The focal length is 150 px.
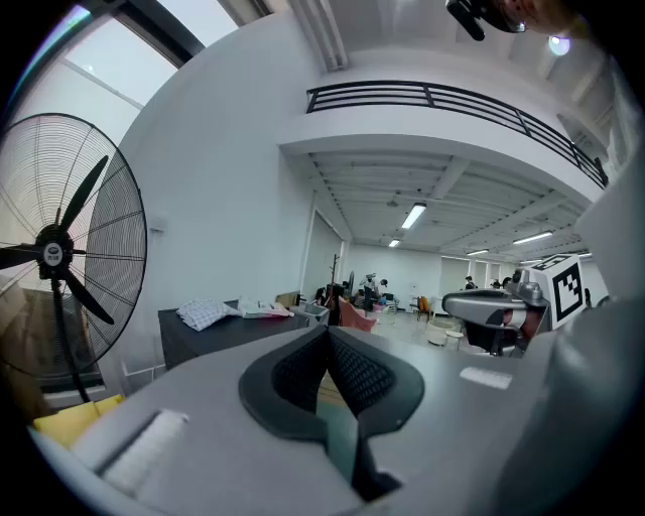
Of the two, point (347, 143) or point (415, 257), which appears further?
point (415, 257)

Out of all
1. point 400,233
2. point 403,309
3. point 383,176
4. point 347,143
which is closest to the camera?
point 347,143

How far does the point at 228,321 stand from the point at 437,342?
3982mm

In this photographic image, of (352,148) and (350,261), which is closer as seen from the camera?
(352,148)

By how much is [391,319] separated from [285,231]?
4251 millimetres

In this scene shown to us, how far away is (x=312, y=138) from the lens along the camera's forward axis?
1245mm

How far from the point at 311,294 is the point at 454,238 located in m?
4.236

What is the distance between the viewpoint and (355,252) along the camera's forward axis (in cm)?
555.8

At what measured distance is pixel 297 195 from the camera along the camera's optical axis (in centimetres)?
191.4

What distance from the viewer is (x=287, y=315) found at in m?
0.772

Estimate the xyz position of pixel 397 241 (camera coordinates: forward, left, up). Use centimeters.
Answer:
(464.0, -238.4, 43.6)

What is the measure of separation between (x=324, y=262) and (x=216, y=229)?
10.433 ft

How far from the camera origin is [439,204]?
2.231 meters

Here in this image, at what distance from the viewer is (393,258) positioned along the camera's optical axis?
515.2 cm

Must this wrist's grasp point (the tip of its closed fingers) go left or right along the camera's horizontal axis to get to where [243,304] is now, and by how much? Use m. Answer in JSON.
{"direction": "left", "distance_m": 0.403}

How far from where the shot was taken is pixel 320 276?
392.6cm

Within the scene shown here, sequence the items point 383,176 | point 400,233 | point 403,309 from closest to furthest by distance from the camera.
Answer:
point 383,176, point 400,233, point 403,309

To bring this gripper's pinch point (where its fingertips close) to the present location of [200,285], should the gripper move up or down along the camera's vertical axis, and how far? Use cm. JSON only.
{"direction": "down", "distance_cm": 15.6}

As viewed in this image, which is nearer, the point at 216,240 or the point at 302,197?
the point at 216,240

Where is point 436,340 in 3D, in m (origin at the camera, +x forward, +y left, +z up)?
(2.689, -2.534, -1.921)

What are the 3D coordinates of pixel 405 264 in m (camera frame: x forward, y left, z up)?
(5.005, -2.889, -0.346)

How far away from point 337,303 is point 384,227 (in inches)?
101.71

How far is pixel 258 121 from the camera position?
1016 mm

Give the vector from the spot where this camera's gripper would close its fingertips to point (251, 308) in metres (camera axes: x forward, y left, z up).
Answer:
(0.543, 0.348, -0.201)

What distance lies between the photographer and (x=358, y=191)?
260.9 cm

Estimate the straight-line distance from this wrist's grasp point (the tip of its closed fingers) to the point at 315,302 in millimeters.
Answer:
3752

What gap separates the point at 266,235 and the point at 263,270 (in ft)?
1.182
